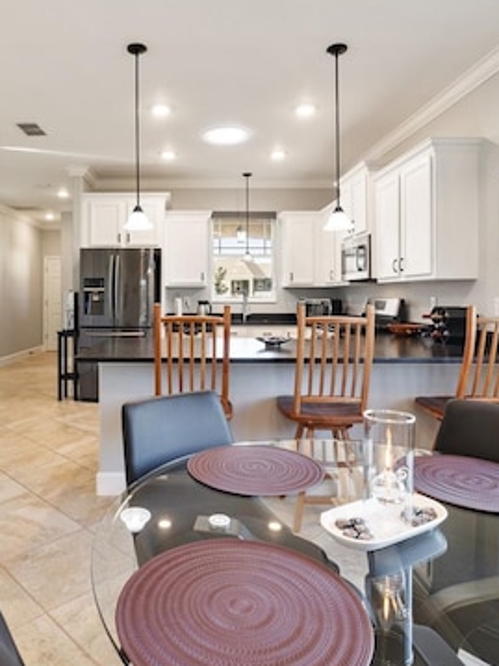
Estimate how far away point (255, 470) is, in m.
1.290
